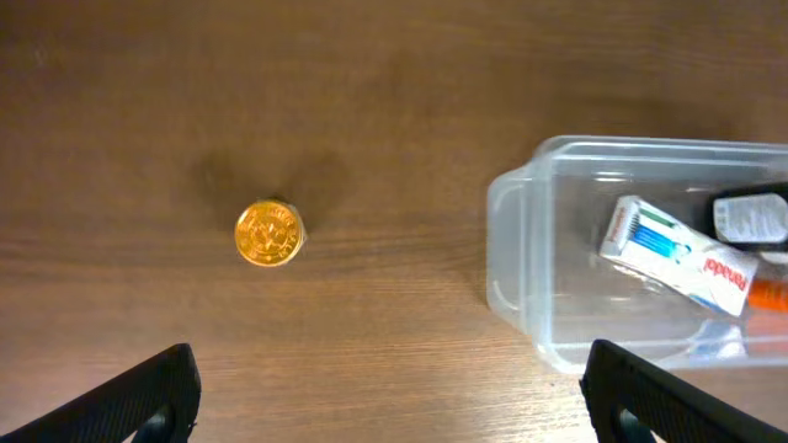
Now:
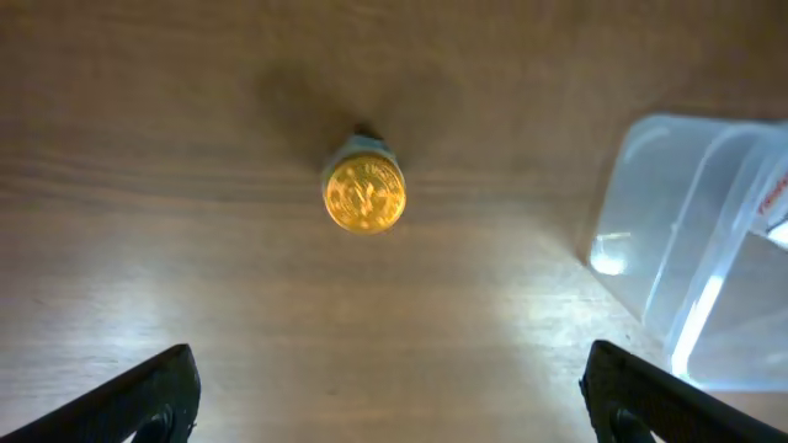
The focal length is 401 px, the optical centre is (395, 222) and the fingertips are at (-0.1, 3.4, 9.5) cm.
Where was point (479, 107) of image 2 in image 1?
[368, 178]
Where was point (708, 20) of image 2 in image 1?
[523, 109]
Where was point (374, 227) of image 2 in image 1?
[276, 259]
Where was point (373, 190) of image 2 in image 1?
[274, 227]
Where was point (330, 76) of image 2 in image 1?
[248, 162]
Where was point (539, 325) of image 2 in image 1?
[460, 372]
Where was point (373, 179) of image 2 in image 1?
[273, 218]
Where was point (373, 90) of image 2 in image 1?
[283, 169]
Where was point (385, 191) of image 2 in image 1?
[284, 228]
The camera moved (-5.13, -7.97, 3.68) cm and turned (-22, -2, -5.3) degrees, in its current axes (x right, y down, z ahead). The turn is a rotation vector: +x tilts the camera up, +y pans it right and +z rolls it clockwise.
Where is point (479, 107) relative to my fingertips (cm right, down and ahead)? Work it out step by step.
Same point in image 1: (368, 178)
Lens distortion: small
Without the rotation = (368, 178) rotated by (22, 2, 5.3) degrees = (392, 5)
Disparity in y = 5 - 107 = -102 px
Pixels from centre = 5 - 222 = -217 px
Depth = (focal length * move down - pixels from centre * move ahead) / disparity = (401 * (-7.97) - (-217) * 3.68) / (-102) = (-3195.97 - (-798.56)) / (-102) = -2397.41 / (-102) = 23.5 cm
Right of the camera = (x - centre x) * depth / focal length = (479 - 395) * 23.5 / 401 = 4.9 cm
Down from the camera = (y - centre y) * depth / focal length = (107 - 222) * 23.5 / 401 = -6.7 cm
From the fingertips = (right, down, depth) - fingertips = (4.9, -6.7, 23.5) - (-0.1, 3.4, 9.5) = (5.0, -10.1, 14.0) cm
Between the fingers? no
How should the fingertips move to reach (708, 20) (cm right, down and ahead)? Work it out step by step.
Same point in image 1: (523, 109)
Lens distortion: small
Without the rotation = (523, 109) rotated by (22, 2, 5.3) degrees = (588, -74)
Disparity in x = 588 - 708 = -120 px
Pixels from centre = 588 - 395 = 193 px
Depth = (focal length * move right - pixels from centre * move ahead) / disparity = (401 * (-5.13) - 193 * 3.68) / (-120) = (-2057.13 - 710.24) / (-120) = -2767.37 / (-120) = 23.1 cm
Right of the camera: about 18.3 cm
Down from the camera: about -11.8 cm
From the fingertips = (right, down, depth) - fingertips = (18.3, -11.8, 23.1) - (-0.1, 3.4, 9.5) = (18.4, -15.2, 13.6) cm
Between the fingers? no
